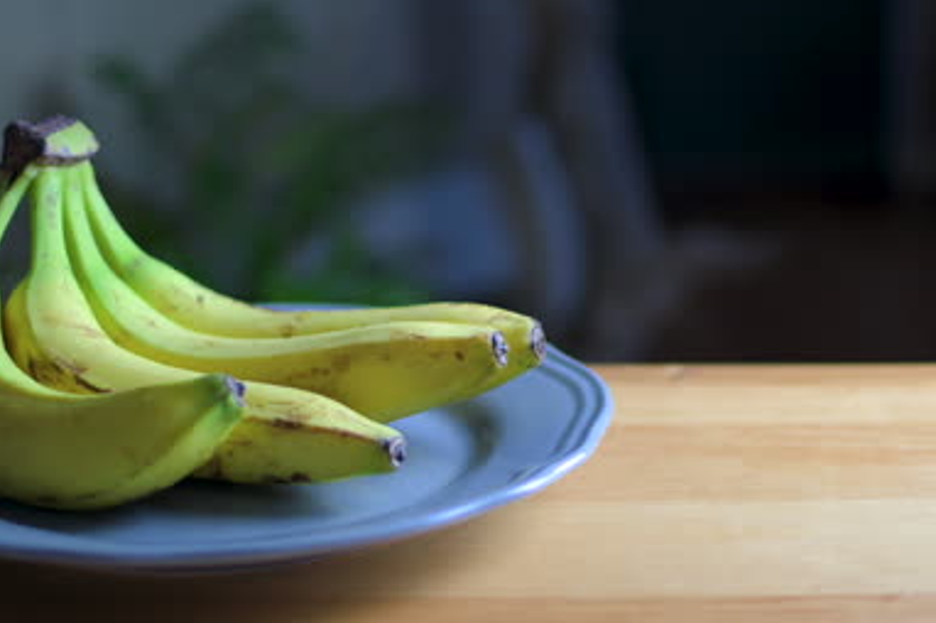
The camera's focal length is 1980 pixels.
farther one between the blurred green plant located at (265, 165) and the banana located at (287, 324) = the blurred green plant
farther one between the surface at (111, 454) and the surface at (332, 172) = the surface at (332, 172)
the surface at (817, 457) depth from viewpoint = 29.6 inches
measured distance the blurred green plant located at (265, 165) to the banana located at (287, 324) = 36.9 inches
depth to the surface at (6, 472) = 26.8 inches
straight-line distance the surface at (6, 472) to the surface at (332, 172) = 40.1 inches
